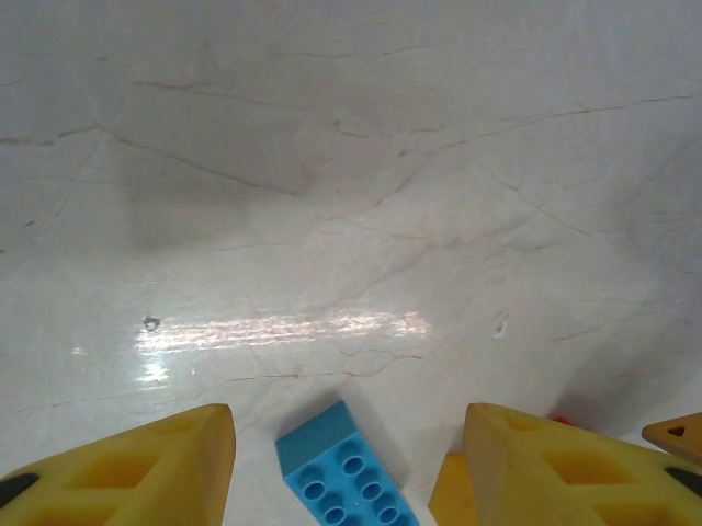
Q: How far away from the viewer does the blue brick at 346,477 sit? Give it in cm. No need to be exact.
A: ~16 cm
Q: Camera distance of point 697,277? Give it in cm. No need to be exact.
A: ~21 cm
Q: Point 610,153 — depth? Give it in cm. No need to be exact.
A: ~17 cm
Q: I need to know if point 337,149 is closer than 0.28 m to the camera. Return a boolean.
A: true
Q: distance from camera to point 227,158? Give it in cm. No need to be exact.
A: ~13 cm
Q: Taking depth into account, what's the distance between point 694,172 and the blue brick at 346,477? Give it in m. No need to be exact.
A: ~0.20 m
